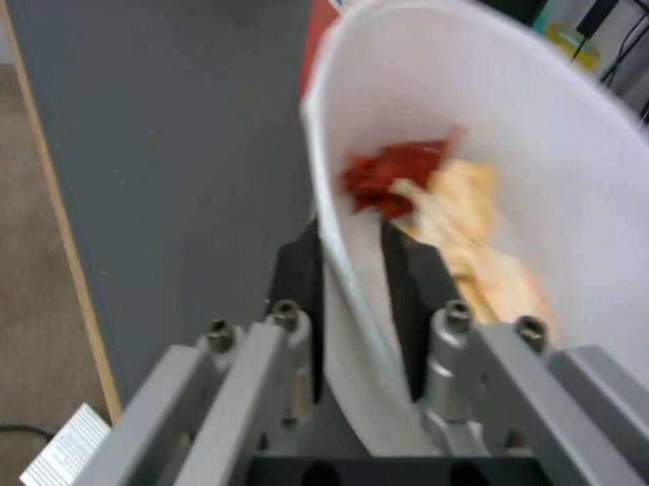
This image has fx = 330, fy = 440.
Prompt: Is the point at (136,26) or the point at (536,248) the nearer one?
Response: The point at (536,248)

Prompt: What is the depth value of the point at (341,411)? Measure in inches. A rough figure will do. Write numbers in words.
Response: Seven inches

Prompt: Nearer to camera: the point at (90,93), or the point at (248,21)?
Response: The point at (90,93)

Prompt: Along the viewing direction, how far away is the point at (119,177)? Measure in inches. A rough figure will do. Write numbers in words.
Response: Eight inches

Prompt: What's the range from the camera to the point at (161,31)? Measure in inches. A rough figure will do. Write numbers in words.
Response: Ten inches

